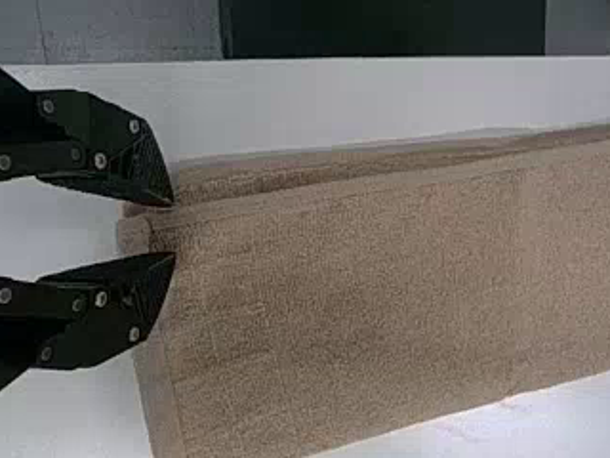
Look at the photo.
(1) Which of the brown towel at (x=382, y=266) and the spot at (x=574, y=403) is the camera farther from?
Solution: In terms of distance to the camera, between the brown towel at (x=382, y=266) and the spot at (x=574, y=403) the larger belongs to the spot at (x=574, y=403).
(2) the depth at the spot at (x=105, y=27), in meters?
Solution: The spot at (x=105, y=27) lies at roughly 0.901 m from the camera.
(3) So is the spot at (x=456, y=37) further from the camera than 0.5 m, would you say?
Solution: yes
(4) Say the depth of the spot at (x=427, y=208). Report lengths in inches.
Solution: In this image, the depth of the spot at (x=427, y=208) is roughly 9.5 in.
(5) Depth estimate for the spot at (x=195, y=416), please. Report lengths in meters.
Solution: The spot at (x=195, y=416) lies at roughly 0.222 m from the camera.
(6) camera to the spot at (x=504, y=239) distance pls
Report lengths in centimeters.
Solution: The distance between the lens and the spot at (x=504, y=239) is 25.6 cm.
